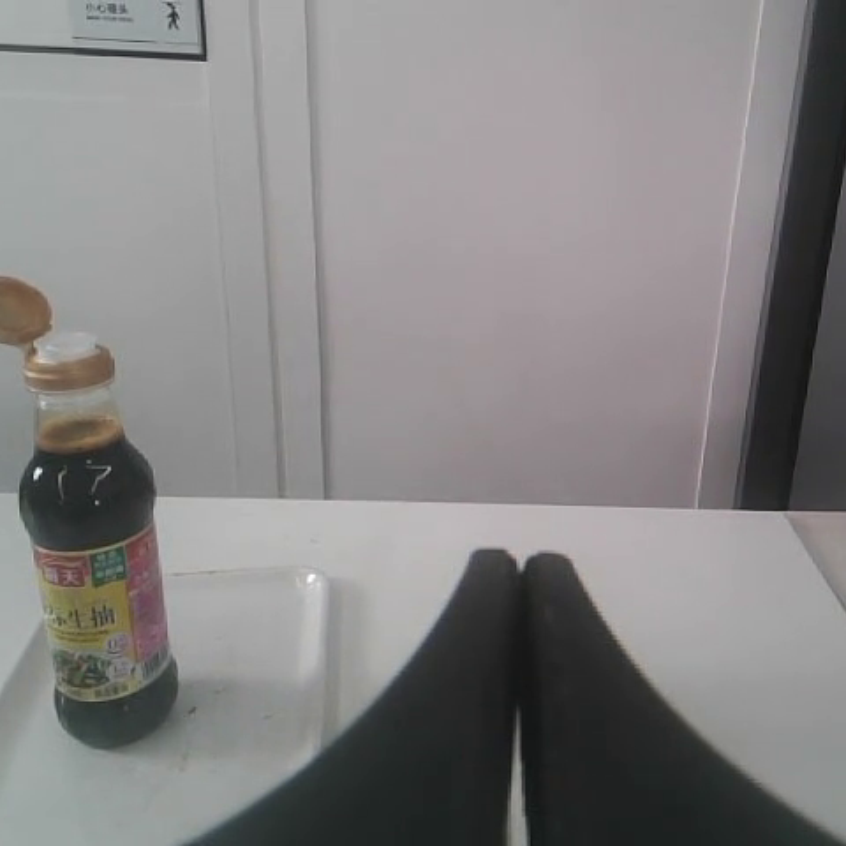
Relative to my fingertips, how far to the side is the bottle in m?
Left: 0.220 m
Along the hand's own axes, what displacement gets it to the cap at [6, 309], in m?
Left: 0.253 m, down: 0.046 m and forward: 0.328 m
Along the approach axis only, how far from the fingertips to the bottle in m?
0.310 m
